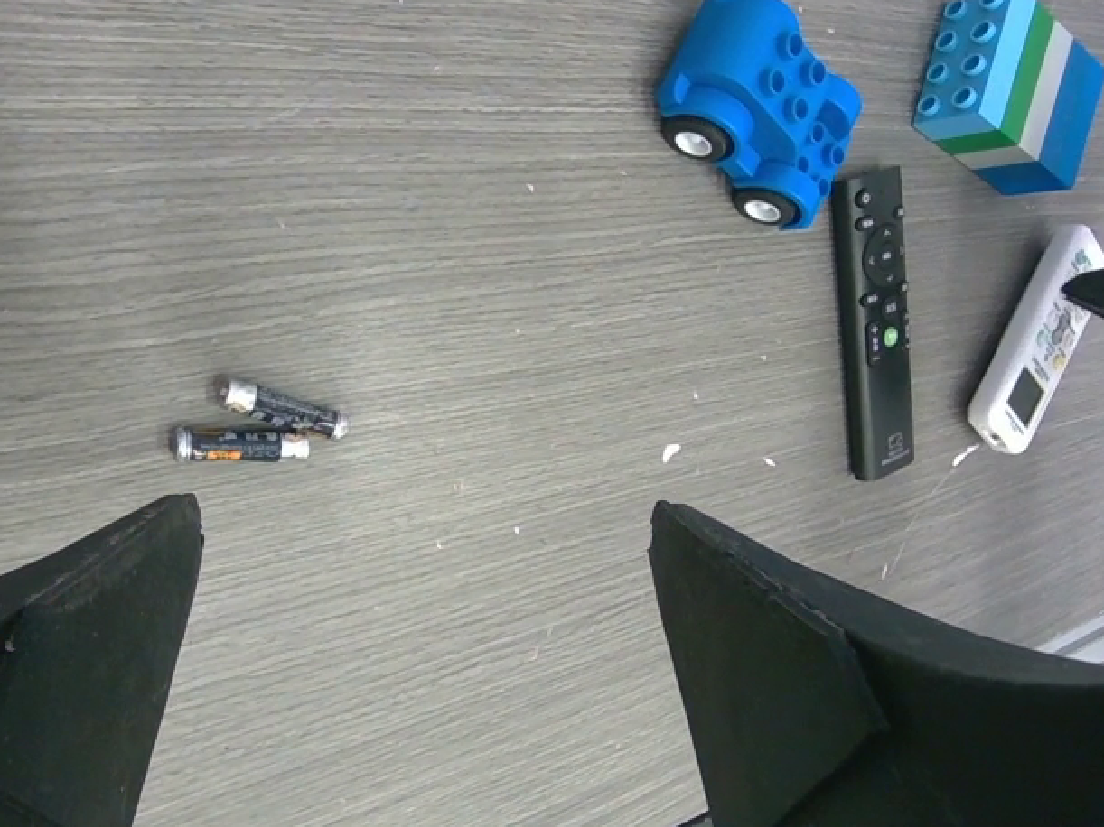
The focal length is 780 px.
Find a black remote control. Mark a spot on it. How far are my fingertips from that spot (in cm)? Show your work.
Where the fingertips would meet: pixel (420, 515), depth ~ 14.9 cm
Black remote control: pixel (866, 195), depth ~ 35.6 cm
Forward = object depth - fingertip depth = 35.6 - 14.9 = 20.7 cm
Right of the fingertips ~ 20.0 cm
Down from the fingertips ~ -12.1 cm
Distance = sqrt(forward**2 + right**2 + down**2) = sqrt(20.7**2 + 20.0**2 + (-12.1)**2) = 31.2 cm
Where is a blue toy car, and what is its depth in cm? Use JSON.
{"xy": [759, 111], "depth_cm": 29.0}
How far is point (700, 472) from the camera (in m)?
0.353
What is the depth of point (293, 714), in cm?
27.7
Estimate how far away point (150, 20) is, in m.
0.223
